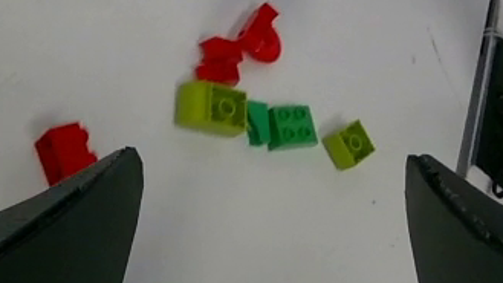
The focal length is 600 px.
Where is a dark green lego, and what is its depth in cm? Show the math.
Position in the image: (291, 123)
Edge pixels: (293, 106), (293, 147)
Size in pixels = 147 - 106 = 41 px
Real size ≈ 3.4 cm
Distance = focal length × real size / size in pixels = 600 × 3.4 / 41 = 49.8 cm
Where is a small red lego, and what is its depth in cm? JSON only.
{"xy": [63, 150], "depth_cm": 34.7}
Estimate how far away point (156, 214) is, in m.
0.400
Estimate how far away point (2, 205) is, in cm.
34.5
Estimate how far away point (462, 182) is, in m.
0.121
